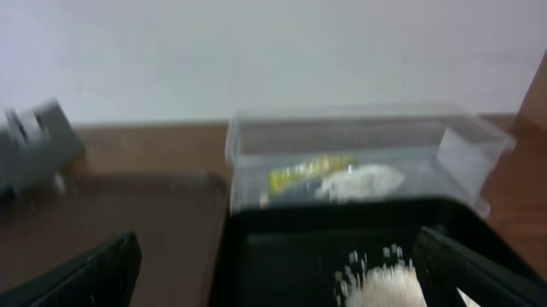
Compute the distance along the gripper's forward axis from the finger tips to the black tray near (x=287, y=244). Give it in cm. 17.0 centimeters
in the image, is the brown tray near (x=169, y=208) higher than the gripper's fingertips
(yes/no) yes
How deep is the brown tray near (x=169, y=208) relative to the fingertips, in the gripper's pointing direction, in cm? 23.5 centimeters
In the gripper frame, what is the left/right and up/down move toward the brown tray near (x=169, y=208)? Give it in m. left: 0.138 meters / down: 0.153 meters
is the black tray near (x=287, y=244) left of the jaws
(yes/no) no
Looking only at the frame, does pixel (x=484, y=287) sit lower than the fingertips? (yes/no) yes
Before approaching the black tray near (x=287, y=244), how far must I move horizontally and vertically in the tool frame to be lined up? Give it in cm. right: 1.8 centimeters / down: 15.4 centimeters
